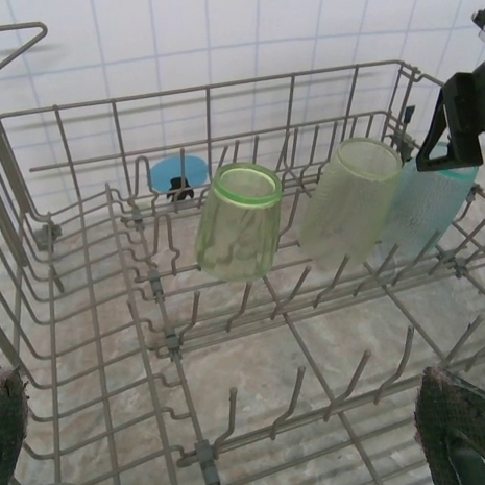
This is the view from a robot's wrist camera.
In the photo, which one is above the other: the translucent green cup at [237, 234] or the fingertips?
In the photo, the translucent green cup at [237, 234] is above the fingertips.
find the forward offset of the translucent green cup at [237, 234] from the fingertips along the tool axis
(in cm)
Around 26.3 centimeters to go.
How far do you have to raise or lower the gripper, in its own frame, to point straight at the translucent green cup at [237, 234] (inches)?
You'd move 3.2 inches down.
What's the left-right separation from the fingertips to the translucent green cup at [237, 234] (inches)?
Should be 0.6 inches right.
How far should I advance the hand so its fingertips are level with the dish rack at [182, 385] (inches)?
7.6 inches more.
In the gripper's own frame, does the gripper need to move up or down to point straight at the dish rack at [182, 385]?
Move down.
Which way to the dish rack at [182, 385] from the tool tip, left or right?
That's left.
